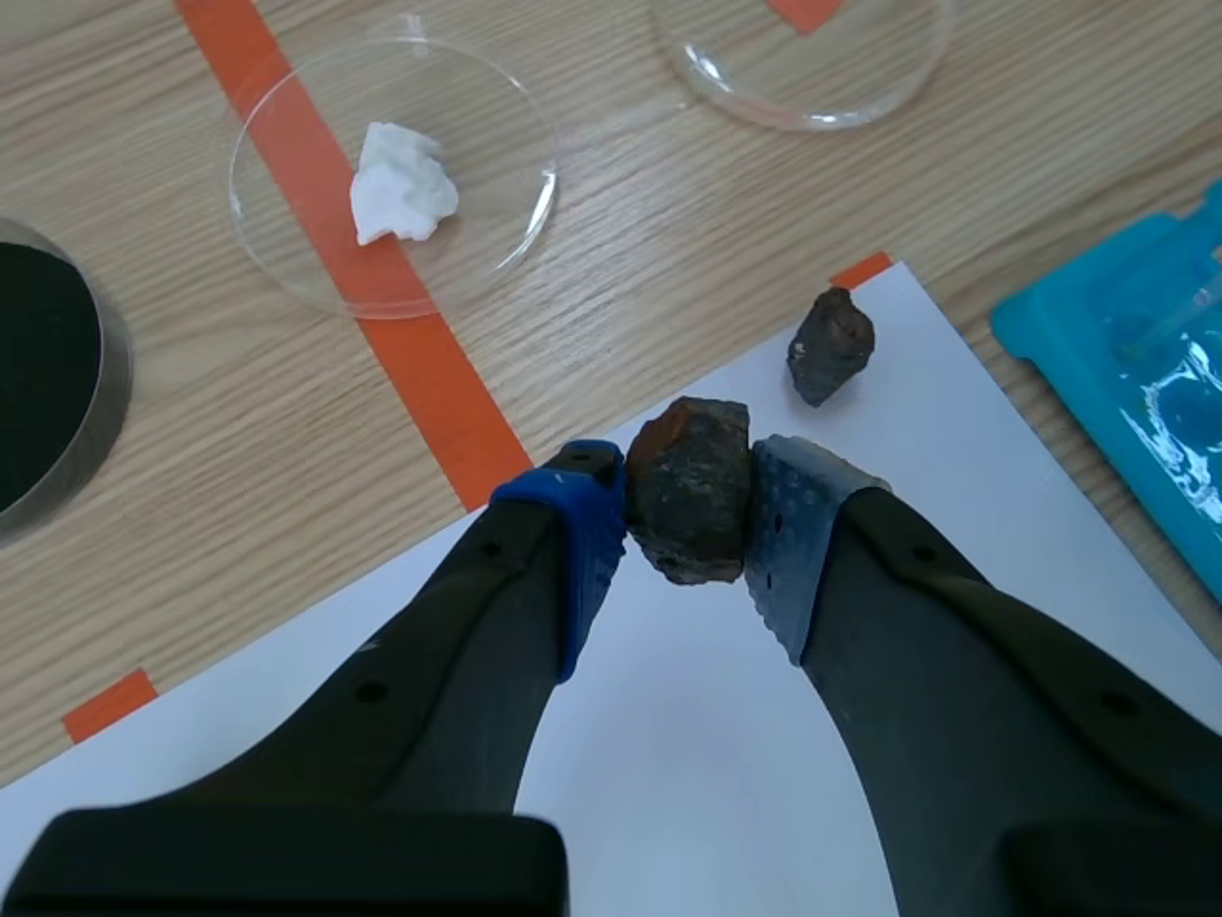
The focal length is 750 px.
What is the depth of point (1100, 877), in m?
0.049
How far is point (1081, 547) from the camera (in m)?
0.190
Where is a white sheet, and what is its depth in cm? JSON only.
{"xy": [690, 765], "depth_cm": 17.2}
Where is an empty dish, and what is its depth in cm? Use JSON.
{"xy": [850, 85], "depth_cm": 22.4}
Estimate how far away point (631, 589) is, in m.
0.182
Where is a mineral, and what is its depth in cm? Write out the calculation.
Location: (690, 490)
Endpoints: (627, 490), (749, 490)
Size in the image = 749 - 627 = 122 px
True size ~ 2.0 cm
Distance = focal length * true size / size in the image = 750 * 2.0 / 122 = 12.3 cm
